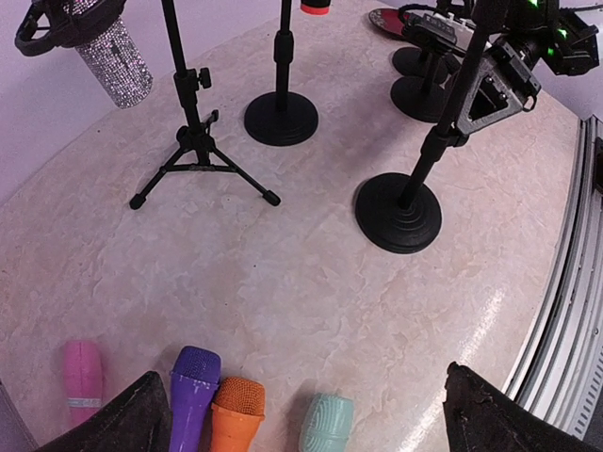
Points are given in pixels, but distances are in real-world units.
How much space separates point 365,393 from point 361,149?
321 mm

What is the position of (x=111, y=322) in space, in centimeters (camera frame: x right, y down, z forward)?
(-21.6, 10.8, 32.3)

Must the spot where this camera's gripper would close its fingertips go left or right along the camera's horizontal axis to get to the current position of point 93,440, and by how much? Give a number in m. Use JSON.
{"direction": "left", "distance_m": 0.049}

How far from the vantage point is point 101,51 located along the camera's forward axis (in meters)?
0.175

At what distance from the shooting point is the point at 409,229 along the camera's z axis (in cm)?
38.7

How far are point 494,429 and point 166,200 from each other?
16.41 inches

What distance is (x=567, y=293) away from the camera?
1.202ft

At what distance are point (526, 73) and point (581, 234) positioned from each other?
1.122 feet

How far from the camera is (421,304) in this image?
0.355 meters

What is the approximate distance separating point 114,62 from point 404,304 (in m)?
0.360

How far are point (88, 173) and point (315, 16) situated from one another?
59.2 centimetres

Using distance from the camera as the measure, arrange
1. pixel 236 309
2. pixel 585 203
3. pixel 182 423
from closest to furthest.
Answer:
pixel 182 423 < pixel 236 309 < pixel 585 203

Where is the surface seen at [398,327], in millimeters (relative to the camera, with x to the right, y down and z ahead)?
(104, 109, 341)

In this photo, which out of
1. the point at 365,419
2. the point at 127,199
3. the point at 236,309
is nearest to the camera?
the point at 365,419

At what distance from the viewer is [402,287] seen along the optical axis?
14.35 inches

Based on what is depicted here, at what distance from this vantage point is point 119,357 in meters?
0.305

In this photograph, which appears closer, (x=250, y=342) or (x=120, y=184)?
(x=250, y=342)

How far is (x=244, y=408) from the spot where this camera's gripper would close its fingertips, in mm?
198

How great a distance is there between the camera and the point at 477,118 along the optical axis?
0.887ft

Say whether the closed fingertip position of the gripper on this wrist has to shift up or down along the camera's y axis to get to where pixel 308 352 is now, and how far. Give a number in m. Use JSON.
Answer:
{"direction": "down", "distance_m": 0.078}

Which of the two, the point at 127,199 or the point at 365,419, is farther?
the point at 127,199

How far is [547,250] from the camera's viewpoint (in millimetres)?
398

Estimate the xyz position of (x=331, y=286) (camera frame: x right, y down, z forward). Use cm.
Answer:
(3.1, 6.6, 36.2)

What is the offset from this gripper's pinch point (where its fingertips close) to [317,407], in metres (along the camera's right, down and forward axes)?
(0.012, 0.109, 0.171)

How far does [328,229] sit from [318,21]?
21.10 inches

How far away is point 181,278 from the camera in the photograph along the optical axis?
1.167 feet

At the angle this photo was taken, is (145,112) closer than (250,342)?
No
